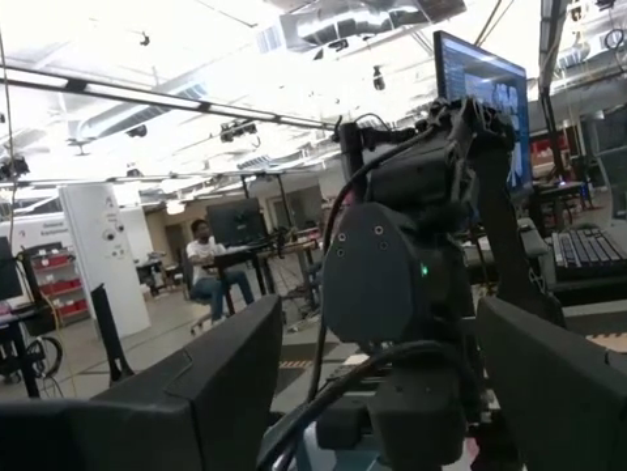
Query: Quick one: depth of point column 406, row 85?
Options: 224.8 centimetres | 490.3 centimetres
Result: 490.3 centimetres
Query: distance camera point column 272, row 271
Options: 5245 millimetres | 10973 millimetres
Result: 5245 millimetres
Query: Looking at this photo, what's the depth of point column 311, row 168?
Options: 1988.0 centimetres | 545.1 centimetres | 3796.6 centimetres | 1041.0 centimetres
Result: 545.1 centimetres
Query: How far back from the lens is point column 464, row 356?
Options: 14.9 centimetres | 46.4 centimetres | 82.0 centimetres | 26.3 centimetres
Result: 26.3 centimetres
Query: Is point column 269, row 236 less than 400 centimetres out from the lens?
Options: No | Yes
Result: No
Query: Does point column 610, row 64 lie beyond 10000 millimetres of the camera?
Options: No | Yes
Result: No
